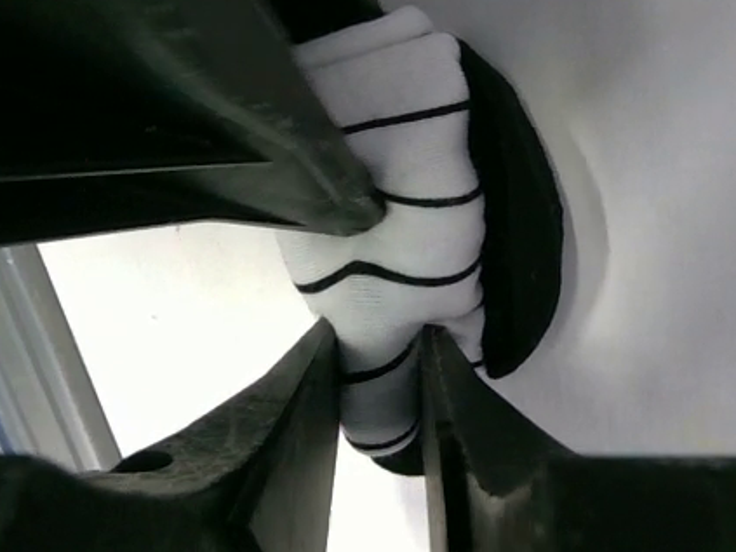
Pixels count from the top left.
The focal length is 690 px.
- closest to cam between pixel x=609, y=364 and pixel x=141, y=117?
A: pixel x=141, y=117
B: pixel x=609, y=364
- A: pixel x=141, y=117
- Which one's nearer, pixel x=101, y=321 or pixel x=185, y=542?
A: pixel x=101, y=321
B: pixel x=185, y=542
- B: pixel x=185, y=542
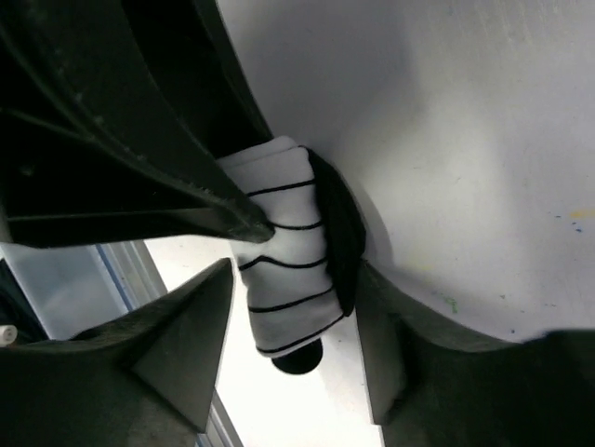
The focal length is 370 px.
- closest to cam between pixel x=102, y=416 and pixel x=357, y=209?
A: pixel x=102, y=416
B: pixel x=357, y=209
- A: pixel x=102, y=416
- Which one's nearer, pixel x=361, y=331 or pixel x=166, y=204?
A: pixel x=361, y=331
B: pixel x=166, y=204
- B: pixel x=166, y=204
